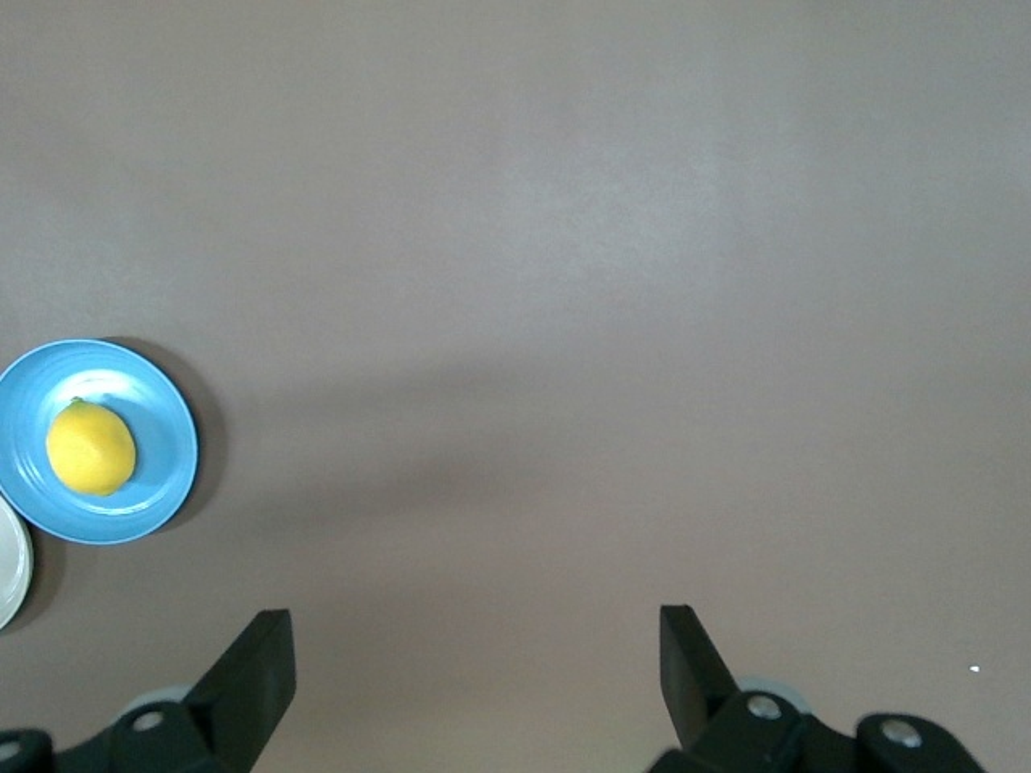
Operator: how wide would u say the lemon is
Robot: Just about 8.2 centimeters.
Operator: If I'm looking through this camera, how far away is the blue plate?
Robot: Close to 59.3 centimeters.
